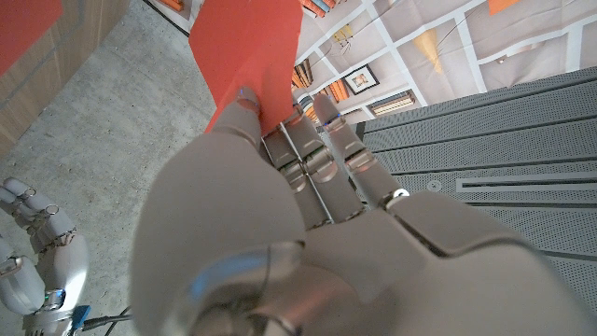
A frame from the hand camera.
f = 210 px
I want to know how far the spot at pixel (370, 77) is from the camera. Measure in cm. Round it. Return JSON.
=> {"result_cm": 72}
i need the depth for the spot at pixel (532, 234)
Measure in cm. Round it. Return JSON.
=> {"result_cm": 95}
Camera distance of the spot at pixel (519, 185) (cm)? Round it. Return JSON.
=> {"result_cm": 104}
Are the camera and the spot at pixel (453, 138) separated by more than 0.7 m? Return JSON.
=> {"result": true}
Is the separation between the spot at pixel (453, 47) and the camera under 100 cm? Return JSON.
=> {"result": true}
